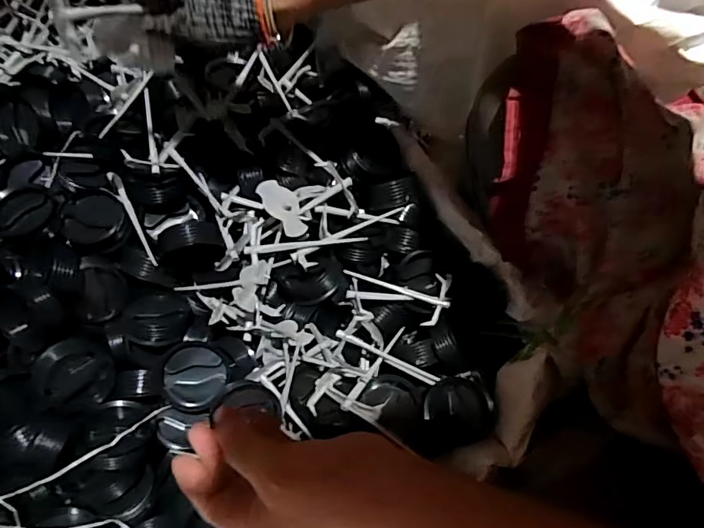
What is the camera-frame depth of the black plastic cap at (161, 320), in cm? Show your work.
Edges: (120, 320), (191, 320)
Physical size parallel to the image plane ≈ 7.6 cm
Size in pixels = 191 - 120 = 71 px
Focal length ≈ 480 px
Depth = focal length × physical size / size in pixels = 480 × 7.6 / 71 = 51.4 cm
